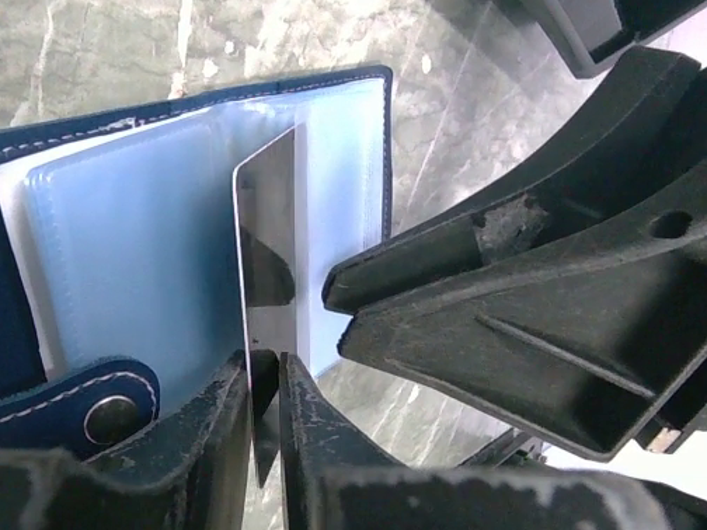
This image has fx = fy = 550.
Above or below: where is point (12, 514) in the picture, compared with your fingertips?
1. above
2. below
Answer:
2
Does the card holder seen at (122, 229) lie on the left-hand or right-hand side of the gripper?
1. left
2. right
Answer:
1
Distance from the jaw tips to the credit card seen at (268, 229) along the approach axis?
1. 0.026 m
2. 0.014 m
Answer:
1
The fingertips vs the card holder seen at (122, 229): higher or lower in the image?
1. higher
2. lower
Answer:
2
